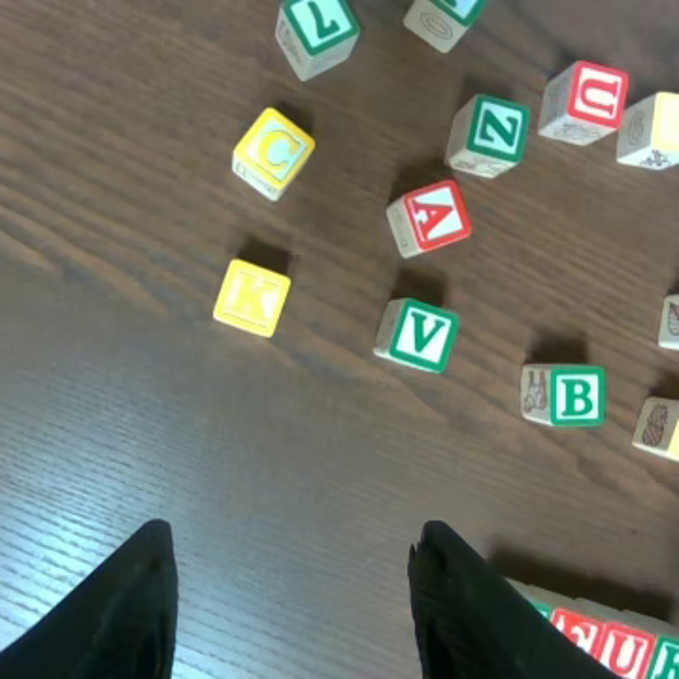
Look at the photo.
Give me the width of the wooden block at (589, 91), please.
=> ~4.0 cm.
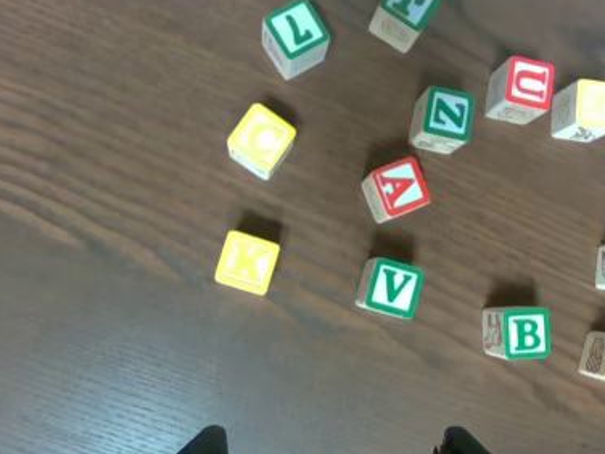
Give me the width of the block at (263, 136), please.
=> ~3.1 cm.
